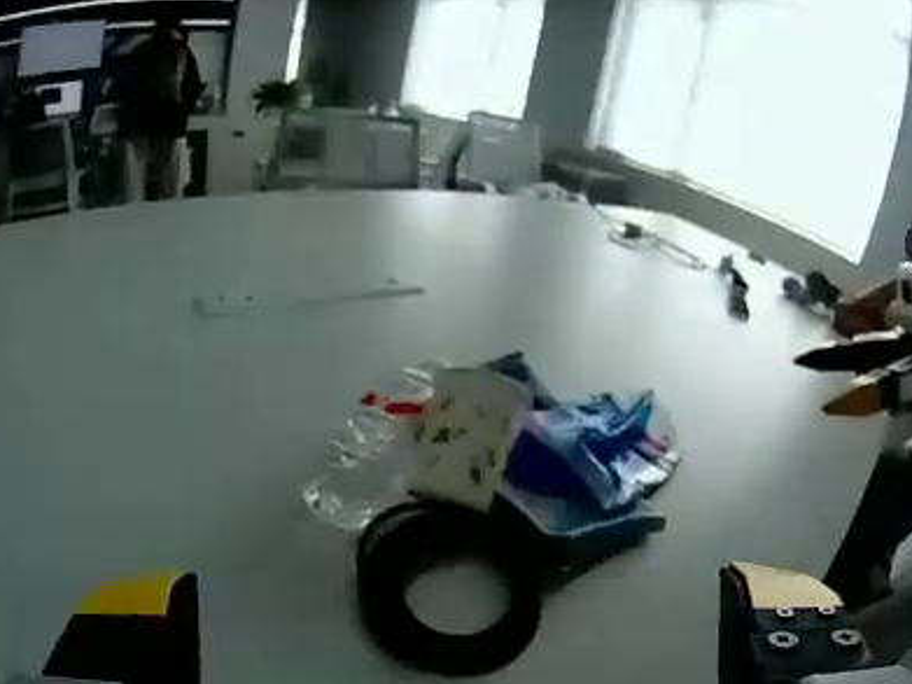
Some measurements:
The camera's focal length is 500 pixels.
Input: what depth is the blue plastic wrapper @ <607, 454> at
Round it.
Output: The scene depth at the blue plastic wrapper @ <607, 454> is 14 in.
